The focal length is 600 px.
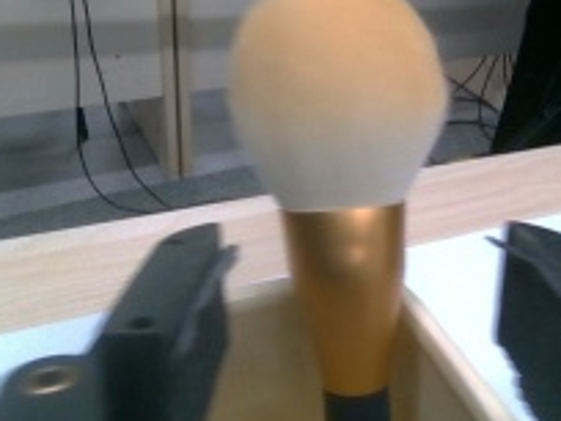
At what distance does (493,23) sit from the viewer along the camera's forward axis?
178.3 cm

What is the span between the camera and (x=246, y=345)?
16.0cm

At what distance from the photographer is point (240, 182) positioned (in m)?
1.625

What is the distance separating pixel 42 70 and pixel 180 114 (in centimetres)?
34.1

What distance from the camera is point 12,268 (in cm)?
34.2

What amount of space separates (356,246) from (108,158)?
161.5 centimetres

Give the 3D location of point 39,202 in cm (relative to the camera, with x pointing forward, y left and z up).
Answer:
(148.5, 58.7, 1.9)

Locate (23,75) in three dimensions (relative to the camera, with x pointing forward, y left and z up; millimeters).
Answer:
(1290, 541, 283)

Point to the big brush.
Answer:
(345, 177)

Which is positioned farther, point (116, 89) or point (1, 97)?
point (116, 89)

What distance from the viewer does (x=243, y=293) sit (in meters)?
0.152

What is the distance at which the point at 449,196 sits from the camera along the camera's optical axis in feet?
1.412

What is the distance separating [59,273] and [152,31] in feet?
3.675

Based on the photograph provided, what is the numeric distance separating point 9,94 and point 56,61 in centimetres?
12.1

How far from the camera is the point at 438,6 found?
5.467 ft

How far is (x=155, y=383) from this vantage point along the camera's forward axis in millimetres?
74

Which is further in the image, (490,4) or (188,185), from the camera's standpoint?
(490,4)

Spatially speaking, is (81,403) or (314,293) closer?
(81,403)
